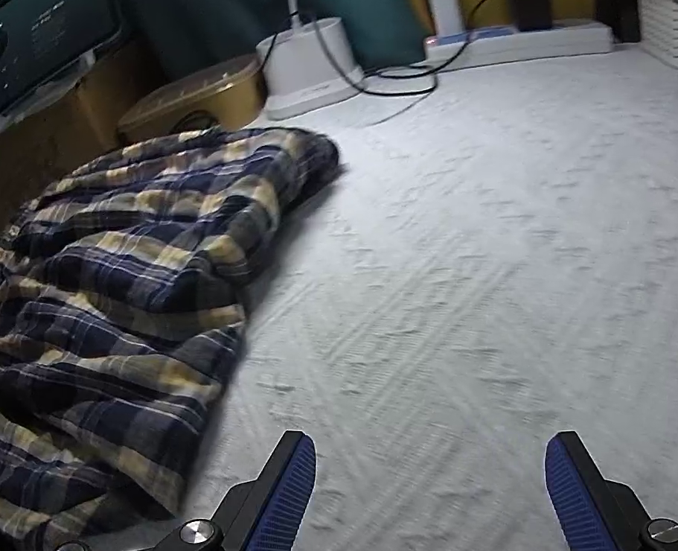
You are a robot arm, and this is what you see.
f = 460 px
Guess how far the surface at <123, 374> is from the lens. 177 mm or so.
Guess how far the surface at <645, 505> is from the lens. 99 mm or so.
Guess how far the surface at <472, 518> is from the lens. 119 mm or so.
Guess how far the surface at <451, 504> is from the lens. 125 mm or so.
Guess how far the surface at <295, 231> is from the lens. 268 mm or so.
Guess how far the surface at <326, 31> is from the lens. 424 mm or so.
